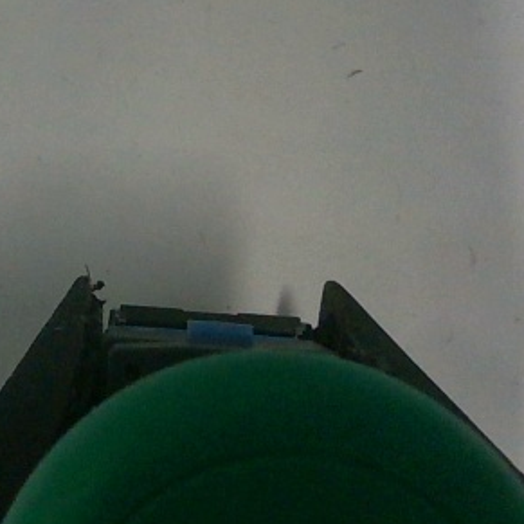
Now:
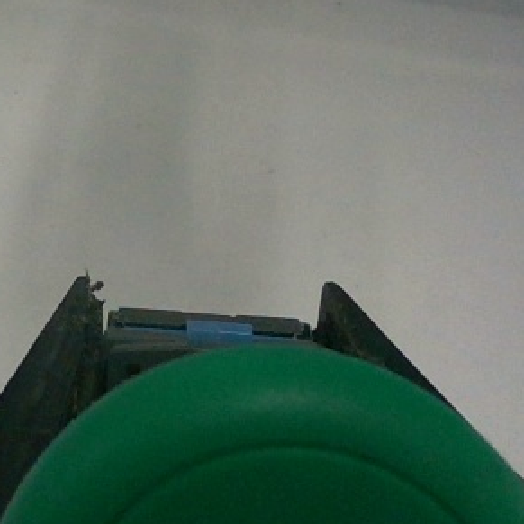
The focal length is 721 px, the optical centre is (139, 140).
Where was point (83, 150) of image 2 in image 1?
out of view
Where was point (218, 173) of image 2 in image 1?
[219, 52]
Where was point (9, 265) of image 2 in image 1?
out of view
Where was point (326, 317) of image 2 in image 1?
on the gripper
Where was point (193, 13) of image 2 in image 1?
out of view
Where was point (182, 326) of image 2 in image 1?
on the gripper
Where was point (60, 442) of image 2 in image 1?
on the gripper
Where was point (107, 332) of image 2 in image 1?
on the gripper
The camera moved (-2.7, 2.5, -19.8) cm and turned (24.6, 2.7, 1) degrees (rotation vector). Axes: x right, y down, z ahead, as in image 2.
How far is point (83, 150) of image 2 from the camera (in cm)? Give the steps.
Match in image 1: out of view, so can't triangulate
Depth: about 33.1 cm
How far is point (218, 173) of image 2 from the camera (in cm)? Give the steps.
Match in image 1: (219, 52)
Lens distortion: small
Without the rotation = (219, 52) rotated by (-24.6, -2.7, -1) degrees = (188, 368)
Disparity in y = 368 - 173 = 195 px
Pixels from centre = 368 - 140 = 228 px
Depth = (focal length * move down - pixels from centre * move ahead) / disparity = (721 * 2.5 - 228 * (-19.8)) / 195 = (1802.5 - (-4514.4)) / 195 = 6316.9 / 195 = 32.4 cm
